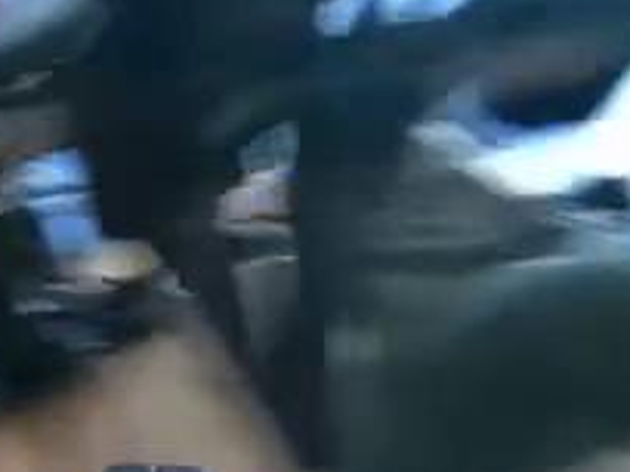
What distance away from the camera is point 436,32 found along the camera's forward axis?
0.753 ft

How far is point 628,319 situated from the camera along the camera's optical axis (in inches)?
18.40

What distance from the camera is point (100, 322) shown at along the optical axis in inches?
31.67

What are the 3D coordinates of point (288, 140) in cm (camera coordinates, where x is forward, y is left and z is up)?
(22.7, 0.7, 2.1)

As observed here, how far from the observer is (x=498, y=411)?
482 millimetres

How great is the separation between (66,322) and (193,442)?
184 millimetres

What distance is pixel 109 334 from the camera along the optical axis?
0.807 metres

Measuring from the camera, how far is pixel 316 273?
0.776 feet

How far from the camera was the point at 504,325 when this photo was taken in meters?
0.468

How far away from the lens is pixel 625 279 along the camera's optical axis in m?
0.466

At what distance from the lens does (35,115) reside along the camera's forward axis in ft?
0.742

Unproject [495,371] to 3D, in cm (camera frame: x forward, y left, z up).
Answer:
(47.5, -7.7, -6.2)

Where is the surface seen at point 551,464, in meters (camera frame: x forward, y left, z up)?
(0.498, -0.106, -0.108)
